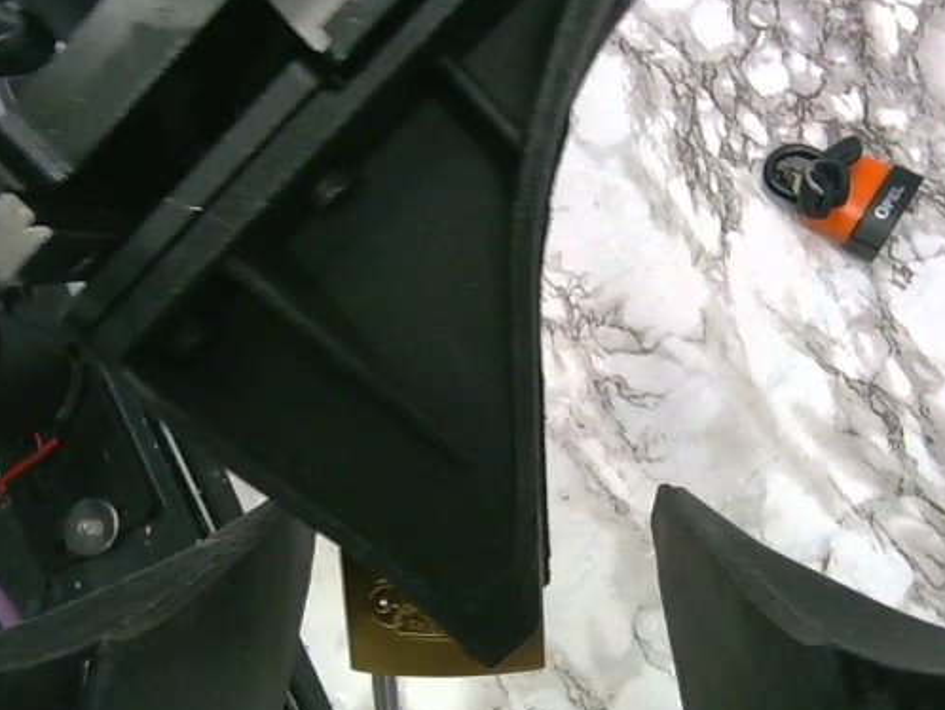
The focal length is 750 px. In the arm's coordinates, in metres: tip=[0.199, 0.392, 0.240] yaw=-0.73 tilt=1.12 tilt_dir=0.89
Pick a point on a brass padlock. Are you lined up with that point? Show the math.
Brass padlock: at (401, 631)
Going straight down, the gripper lands at: (483, 505)
Gap right in the image ≈ -0.015 m
Gap up in the image ≈ -0.024 m
Image right, in the arm's axes = (cos(yaw), sin(yaw)) = (cos(-0.73), sin(-0.73)) = (0.745, -0.667)
Image up, in the arm's axes = (-sin(yaw), cos(yaw)) = (0.667, 0.745)
Move = gap right × image right + gap up × image up = -0.015 × (0.745, -0.667) + (-0.024) × (0.667, 0.745) = (-0.027, -0.008) m
Target = tip + move = (0.199, 0.392) + (-0.027, -0.008) = (0.172, 0.384) m
Length of the move = √((-0.027)² + (-0.008)²) = 0.028 m
Lined up (within 0.02 m)? 0.028 ≥ 0.02, so no
